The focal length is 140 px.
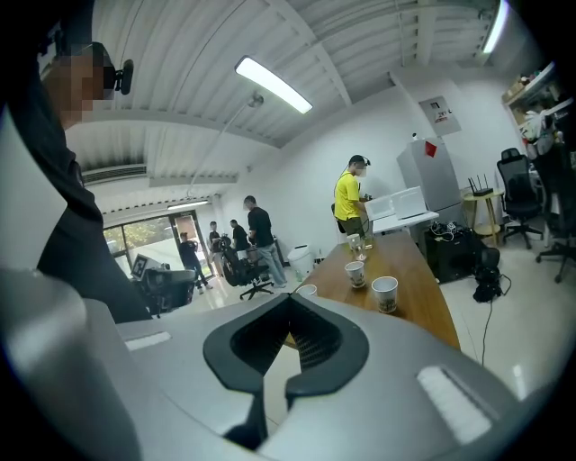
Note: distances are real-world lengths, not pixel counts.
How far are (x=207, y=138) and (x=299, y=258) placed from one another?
2.760 m

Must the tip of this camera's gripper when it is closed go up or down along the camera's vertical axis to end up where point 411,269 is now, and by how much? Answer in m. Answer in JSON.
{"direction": "down", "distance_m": 0.124}

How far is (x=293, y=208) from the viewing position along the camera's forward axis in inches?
117.51

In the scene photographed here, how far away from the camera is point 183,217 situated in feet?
13.503

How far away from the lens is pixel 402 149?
1529mm

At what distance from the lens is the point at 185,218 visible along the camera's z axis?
419.5 centimetres

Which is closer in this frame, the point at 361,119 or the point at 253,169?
the point at 361,119

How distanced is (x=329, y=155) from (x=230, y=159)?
230.3cm

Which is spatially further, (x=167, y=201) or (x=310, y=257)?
(x=167, y=201)

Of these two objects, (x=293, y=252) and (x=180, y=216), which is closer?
(x=293, y=252)

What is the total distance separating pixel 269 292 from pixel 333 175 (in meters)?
2.338

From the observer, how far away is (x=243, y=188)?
3909mm

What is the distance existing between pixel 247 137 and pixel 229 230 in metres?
3.585

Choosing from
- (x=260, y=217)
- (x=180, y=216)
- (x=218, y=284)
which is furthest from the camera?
(x=180, y=216)

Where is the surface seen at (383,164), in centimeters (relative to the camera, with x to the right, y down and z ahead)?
(148.6, -97.6, 176.6)

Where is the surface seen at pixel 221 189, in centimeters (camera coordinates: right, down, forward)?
(-243.9, -132.9, 450.3)

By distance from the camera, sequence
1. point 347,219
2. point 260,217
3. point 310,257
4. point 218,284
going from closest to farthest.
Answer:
point 347,219
point 260,217
point 310,257
point 218,284

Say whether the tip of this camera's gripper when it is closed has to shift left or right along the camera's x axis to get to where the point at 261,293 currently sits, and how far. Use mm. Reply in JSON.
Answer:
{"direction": "left", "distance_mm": 504}

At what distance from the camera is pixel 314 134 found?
2325 mm

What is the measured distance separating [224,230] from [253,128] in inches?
152.73

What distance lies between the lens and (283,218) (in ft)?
10.537

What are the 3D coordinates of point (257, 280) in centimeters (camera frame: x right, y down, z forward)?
(-57.8, 99.6, 234.8)

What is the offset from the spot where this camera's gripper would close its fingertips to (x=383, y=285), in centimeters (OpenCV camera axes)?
(29.0, 12.6, 23.2)

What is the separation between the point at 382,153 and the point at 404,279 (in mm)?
2164

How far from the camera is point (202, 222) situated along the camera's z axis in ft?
15.102

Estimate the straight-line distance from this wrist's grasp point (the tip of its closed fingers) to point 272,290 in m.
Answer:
2.503

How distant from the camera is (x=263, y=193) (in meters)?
3.447
